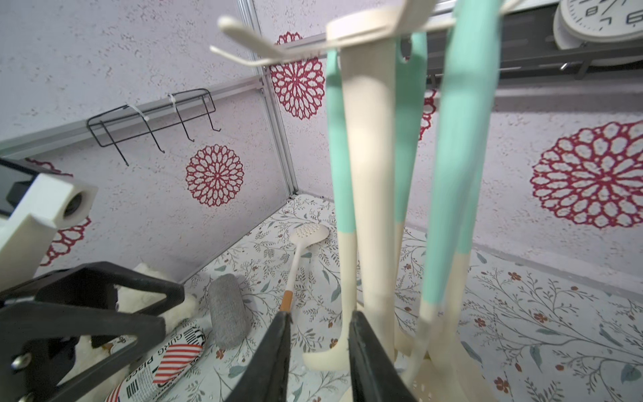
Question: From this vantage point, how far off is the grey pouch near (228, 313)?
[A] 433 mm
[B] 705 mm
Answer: [A]

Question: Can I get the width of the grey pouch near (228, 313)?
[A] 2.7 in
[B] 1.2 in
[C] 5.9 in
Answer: [A]

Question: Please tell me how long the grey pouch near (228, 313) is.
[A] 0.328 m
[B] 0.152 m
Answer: [B]

